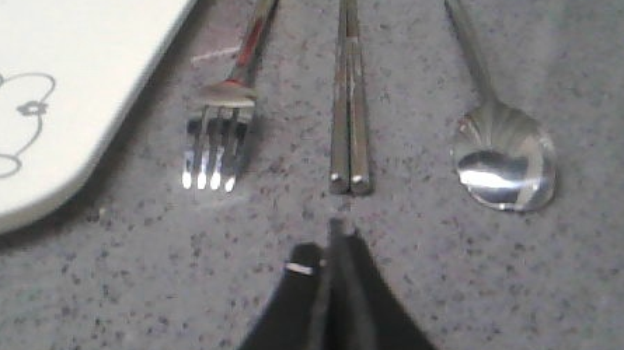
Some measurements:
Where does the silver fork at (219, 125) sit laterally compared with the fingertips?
4cm left
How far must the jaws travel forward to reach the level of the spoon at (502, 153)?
13cm
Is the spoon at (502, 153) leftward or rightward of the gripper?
Right
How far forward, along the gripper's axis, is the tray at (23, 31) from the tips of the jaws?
22cm
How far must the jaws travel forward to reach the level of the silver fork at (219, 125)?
14cm
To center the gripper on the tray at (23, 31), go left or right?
Left
